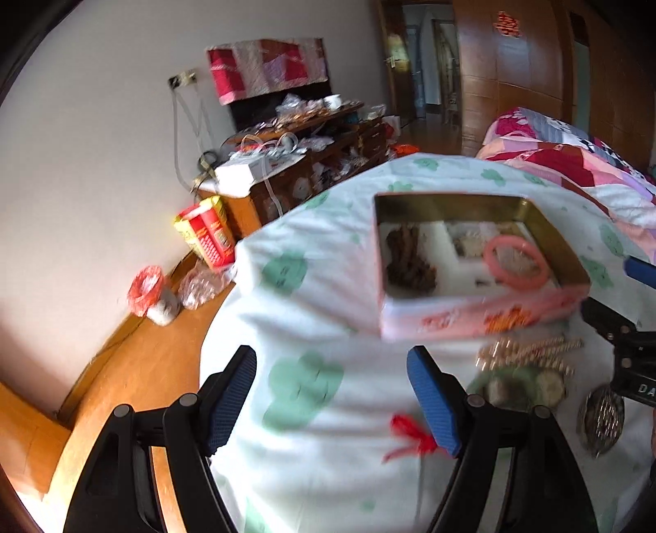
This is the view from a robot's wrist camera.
How far away from the viewer does pixel column 318, row 146 sit? Reply in plain English.
Pixel column 318, row 146 appears at a camera distance of 122.9 centimetres.
How far away from the viewer does pixel column 263, row 440 sit? Reply in plain English.
Pixel column 263, row 440 appears at a camera distance of 13.5 centimetres.
How far away from the viewer does pixel column 374, row 407 sit? Reply in plain English.
Pixel column 374, row 407 appears at a camera distance of 14.3 centimetres.
How far away from the viewer does pixel column 447, row 241 sit? Reply in plain English.
Pixel column 447, row 241 appears at a camera distance of 24.9 centimetres.
